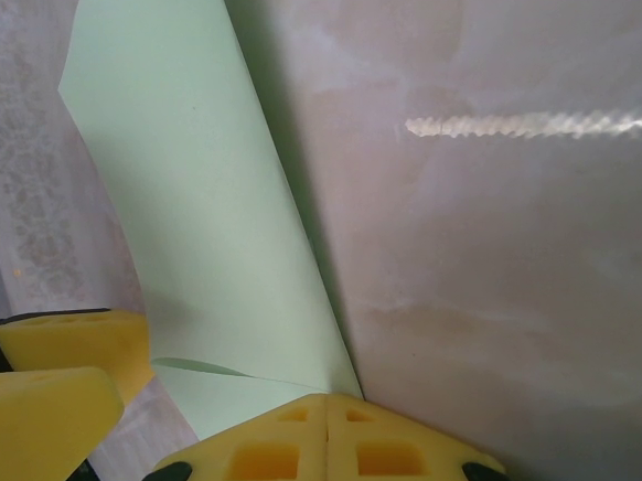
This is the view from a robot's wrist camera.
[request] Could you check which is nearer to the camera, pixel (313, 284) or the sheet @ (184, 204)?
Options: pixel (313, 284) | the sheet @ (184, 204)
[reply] pixel (313, 284)
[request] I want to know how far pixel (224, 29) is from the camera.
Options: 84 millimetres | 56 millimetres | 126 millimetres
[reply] 84 millimetres
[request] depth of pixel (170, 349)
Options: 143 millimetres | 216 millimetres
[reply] 143 millimetres
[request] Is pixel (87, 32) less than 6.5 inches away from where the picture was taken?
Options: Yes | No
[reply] Yes
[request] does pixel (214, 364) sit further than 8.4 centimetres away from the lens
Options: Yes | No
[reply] Yes
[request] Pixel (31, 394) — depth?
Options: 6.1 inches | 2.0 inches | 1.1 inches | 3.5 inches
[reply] 3.5 inches
